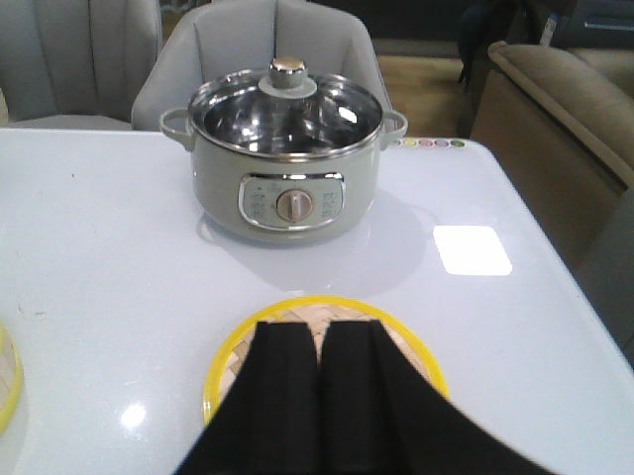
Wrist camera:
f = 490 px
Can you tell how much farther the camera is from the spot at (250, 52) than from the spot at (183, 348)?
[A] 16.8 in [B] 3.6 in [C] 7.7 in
A
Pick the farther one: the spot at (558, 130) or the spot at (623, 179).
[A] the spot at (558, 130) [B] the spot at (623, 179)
A
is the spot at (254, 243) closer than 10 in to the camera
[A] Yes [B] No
B
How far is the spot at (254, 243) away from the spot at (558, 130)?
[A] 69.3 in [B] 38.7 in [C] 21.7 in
B
